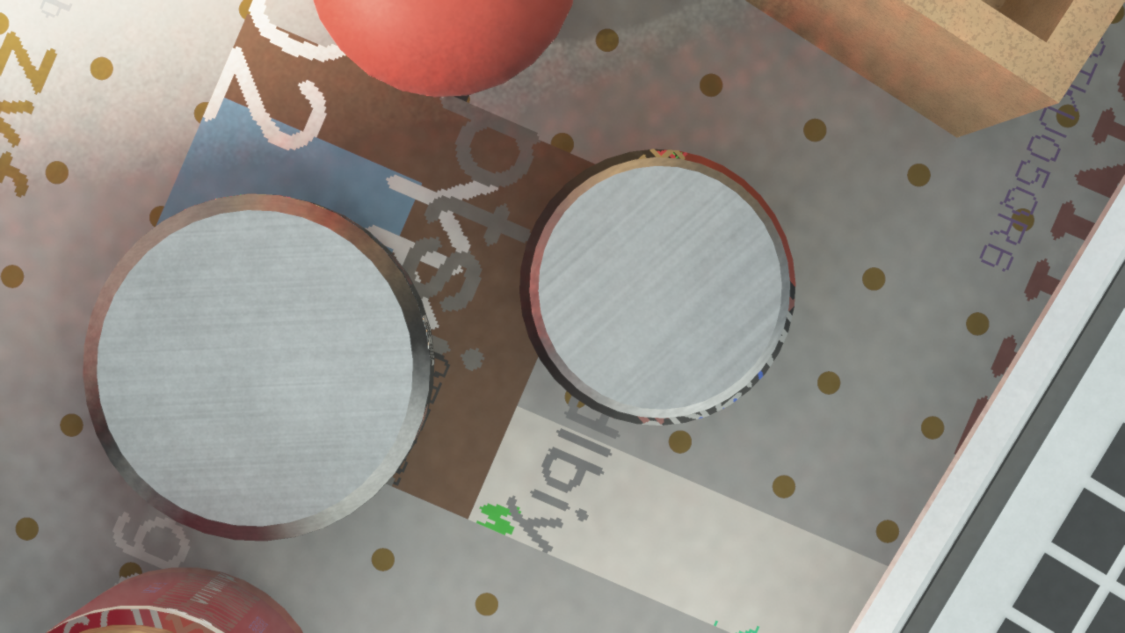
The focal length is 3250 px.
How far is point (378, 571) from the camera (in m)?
0.825
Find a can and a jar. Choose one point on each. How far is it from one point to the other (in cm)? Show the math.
Can: at (257, 367), depth: about 79.0 cm
Jar: at (657, 287), depth: about 72.2 cm
Gap in the image plane: about 9.7 cm
Depth gap = 79.0 - 72.2 = 6.8 cm
Total distance = sqrt(gap in the image plane^2 + depth gap^2) = sqrt(9.7^2 + 6.8^2) = 11.8 cm
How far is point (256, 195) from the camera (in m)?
0.793
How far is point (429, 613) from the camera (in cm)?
82.6
